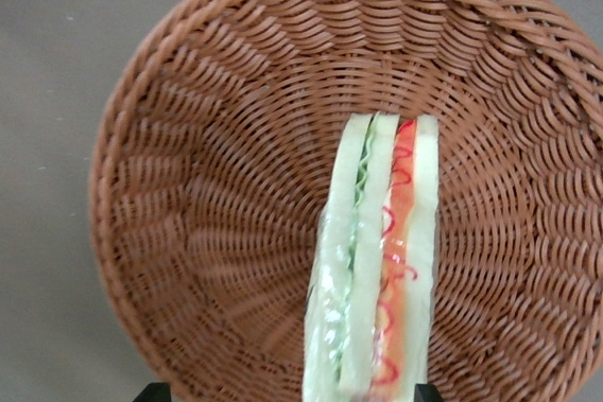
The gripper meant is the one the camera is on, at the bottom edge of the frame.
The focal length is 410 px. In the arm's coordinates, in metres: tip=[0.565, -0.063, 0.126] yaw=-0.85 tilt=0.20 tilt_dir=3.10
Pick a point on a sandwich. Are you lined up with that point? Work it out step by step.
Sandwich: at (371, 285)
Going straight down, the gripper lands at: (300, 375)
Gap right in the image ~ 0.028 m
Gap up in the image ~ 0.035 m
Image right, in the arm's axes = (cos(yaw), sin(yaw)) = (cos(-0.85), sin(-0.85)) = (0.660, -0.751)
Image up, in the arm's axes = (-sin(yaw), cos(yaw)) = (0.751, 0.660)
Move = gap right * image right + gap up * image up = 0.028 * (0.660, -0.751) + 0.035 * (0.751, 0.660) = (0.045, 0.002) m
Target = tip + move = (0.565, -0.063) + (0.045, 0.002) = (0.610, -0.061) m
Distance to move = sqrt(0.045**2 + 0.002**2) = 0.045 m
Lined up (within 0.02 m)? 0.045 >= 0.02, so no
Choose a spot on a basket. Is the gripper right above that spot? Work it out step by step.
Basket: at (196, 230)
Going straight down, the gripper lands at: (300, 375)
Gap right in the image ~ -0.089 m
Gap up in the image ~ 0.035 m
Image right, in the arm's axes = (cos(yaw), sin(yaw)) = (cos(-0.85), sin(-0.85)) = (0.660, -0.751)
Image up, in the arm's axes = (-sin(yaw), cos(yaw)) = (0.751, 0.660)
Move = gap right * image right + gap up * image up = -0.089 * (0.660, -0.751) + 0.035 * (0.751, 0.660) = (-0.032, 0.090) m
Target = tip + move = (0.565, -0.063) + (-0.032, 0.090) = (0.533, 0.027) m
Distance to move = sqrt((-0.032)**2 + 0.090**2) = 0.096 m
Lined up (within 0.02 m)? 0.096 >= 0.02, so no
